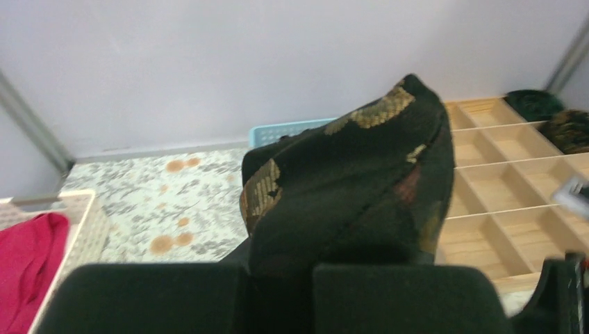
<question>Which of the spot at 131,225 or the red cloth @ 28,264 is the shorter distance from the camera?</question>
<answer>the red cloth @ 28,264</answer>
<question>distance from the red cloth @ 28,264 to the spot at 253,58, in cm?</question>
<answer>approximately 50.6 cm</answer>
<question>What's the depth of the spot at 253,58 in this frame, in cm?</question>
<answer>approximately 59.4 cm</answer>
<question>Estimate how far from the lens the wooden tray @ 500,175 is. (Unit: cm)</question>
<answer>approximately 60.5 cm</answer>
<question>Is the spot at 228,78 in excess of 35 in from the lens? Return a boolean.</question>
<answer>false</answer>
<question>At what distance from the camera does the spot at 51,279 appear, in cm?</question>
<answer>approximately 44.3 cm</answer>
